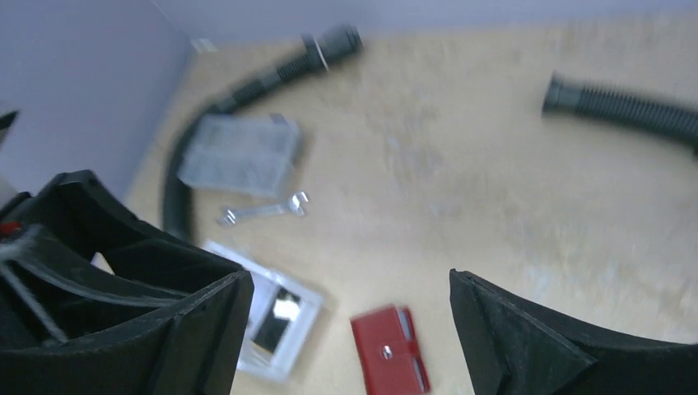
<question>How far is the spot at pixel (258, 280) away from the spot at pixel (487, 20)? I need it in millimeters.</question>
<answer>It comes to 562 millimeters.</answer>
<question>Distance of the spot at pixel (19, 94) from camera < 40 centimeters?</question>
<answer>no</answer>
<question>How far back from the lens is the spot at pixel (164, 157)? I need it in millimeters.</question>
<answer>Roughly 739 millimeters from the viewpoint.</answer>
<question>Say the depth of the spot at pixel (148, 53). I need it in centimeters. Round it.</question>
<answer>Approximately 76 centimeters.</answer>
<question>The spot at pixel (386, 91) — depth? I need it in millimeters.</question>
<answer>Estimated at 629 millimeters.</answer>
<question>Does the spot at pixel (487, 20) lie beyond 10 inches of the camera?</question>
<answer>yes</answer>
